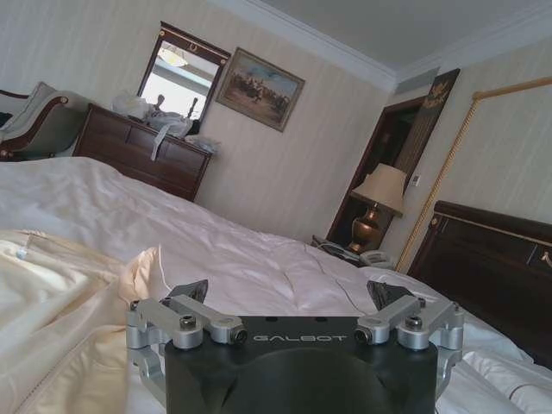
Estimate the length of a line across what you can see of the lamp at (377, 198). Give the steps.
Real size ≈ 58.2 cm
Opposite edges: (374, 238), (380, 164)
Size in pixels = √((380 - 374)² + (238 - 164)²) = 74 px
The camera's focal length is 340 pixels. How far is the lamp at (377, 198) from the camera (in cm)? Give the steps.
Distance from the camera = focal length × real size / size in pixels = 340 × 58.2 / 74 = 267.4 cm
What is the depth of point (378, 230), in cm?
266.8
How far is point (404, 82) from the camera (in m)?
3.62
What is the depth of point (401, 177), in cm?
253.4
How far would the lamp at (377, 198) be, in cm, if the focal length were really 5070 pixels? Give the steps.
Distance from the camera = focal length × real size / size in pixels = 5070 × 58.2 / 74 = 3987.5 cm
